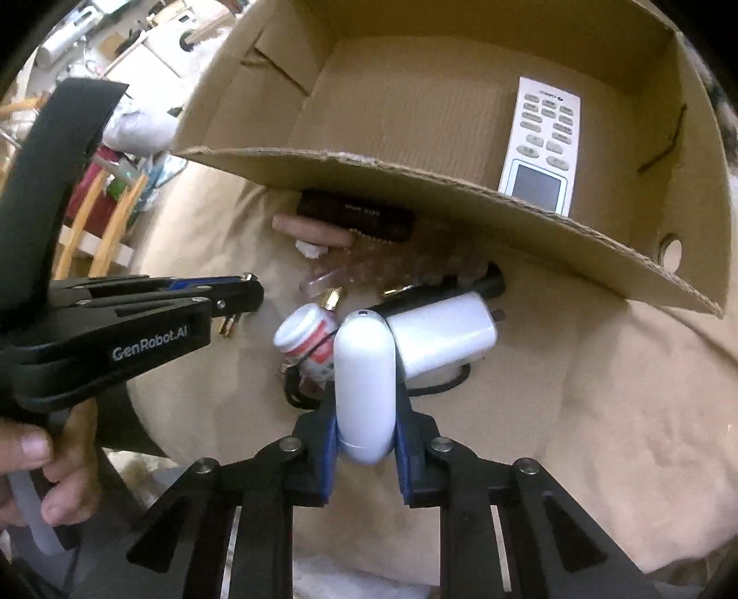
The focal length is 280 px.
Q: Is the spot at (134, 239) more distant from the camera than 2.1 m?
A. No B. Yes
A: A
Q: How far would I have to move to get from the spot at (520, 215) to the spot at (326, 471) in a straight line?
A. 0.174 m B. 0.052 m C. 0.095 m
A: C
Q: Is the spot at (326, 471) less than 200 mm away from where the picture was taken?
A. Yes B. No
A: A
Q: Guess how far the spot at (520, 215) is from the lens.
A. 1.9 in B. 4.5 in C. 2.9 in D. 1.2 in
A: C
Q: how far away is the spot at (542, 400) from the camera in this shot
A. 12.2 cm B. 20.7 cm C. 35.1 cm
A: A
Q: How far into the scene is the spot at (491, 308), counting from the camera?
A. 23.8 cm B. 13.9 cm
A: B
